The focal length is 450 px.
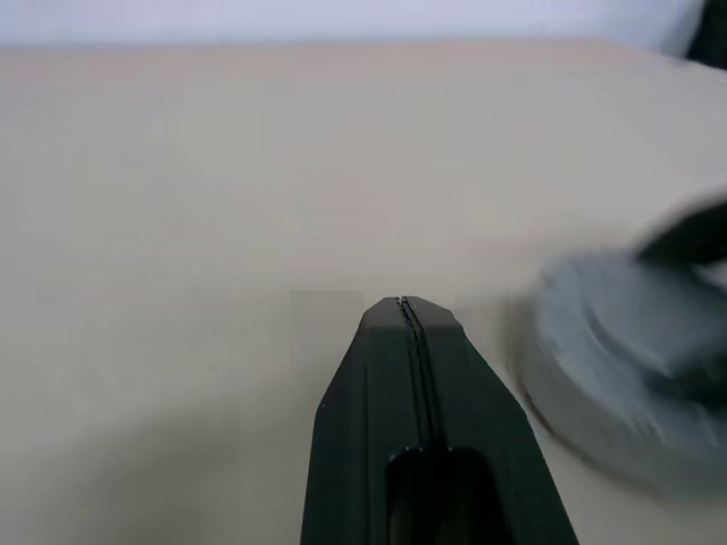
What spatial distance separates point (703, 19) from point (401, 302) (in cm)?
117.1

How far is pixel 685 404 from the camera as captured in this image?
0.12 m

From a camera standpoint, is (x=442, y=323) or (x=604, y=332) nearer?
(x=442, y=323)

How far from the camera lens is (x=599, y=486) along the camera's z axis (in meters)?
0.13

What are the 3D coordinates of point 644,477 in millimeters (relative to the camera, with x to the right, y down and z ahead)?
(83, 60, 129)

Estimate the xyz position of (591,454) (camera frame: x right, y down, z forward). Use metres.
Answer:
(0.070, 0.055, 0.136)

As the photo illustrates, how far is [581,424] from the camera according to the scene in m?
0.13

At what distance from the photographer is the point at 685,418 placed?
0.400 feet

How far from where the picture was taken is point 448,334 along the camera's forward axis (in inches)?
2.93

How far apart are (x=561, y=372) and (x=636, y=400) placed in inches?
0.82

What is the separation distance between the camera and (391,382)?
6.5cm

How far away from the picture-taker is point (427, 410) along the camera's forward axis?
61mm

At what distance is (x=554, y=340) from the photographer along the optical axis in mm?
141

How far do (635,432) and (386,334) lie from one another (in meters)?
0.10

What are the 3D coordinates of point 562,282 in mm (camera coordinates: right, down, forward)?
(74, 3, 163)

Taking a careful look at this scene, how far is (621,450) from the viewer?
12.9 cm

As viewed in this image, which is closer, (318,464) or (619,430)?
(318,464)

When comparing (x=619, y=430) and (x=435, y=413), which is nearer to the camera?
(x=435, y=413)

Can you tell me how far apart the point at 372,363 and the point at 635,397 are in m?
0.10

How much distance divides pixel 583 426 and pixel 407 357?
0.310ft

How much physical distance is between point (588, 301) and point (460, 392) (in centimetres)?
11.3
